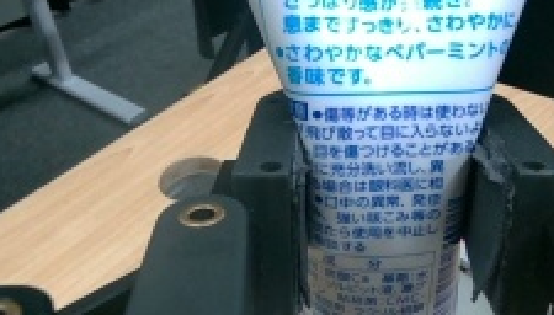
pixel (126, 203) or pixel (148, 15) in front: pixel (126, 203)
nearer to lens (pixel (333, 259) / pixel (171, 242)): pixel (171, 242)
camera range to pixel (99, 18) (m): 2.31
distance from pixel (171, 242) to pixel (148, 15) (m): 2.37
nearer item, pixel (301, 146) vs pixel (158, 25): pixel (301, 146)
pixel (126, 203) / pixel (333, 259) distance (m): 0.32
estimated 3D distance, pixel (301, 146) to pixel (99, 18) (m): 2.41
